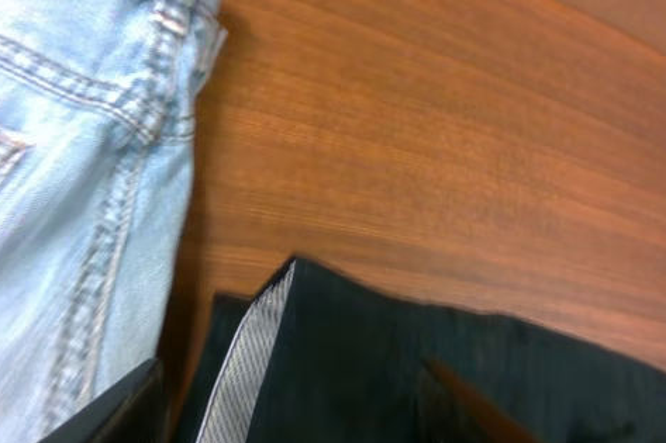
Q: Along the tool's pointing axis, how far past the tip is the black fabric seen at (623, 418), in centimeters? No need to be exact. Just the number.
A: 8
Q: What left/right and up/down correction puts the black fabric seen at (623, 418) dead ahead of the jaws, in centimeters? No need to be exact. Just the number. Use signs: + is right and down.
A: (15, 11)
